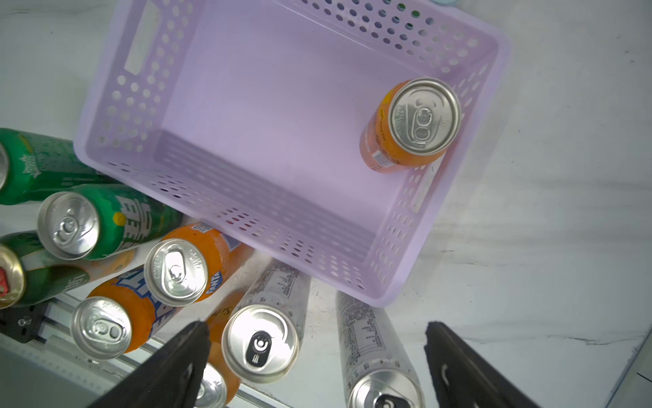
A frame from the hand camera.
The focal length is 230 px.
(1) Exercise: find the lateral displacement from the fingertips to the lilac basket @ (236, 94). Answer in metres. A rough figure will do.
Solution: 0.11 left
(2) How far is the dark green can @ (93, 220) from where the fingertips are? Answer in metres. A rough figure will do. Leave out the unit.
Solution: 0.22
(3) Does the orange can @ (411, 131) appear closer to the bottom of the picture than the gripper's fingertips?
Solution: no
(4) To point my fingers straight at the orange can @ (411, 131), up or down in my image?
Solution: up
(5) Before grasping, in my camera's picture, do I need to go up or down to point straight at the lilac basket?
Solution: up
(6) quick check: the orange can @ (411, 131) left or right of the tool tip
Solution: right
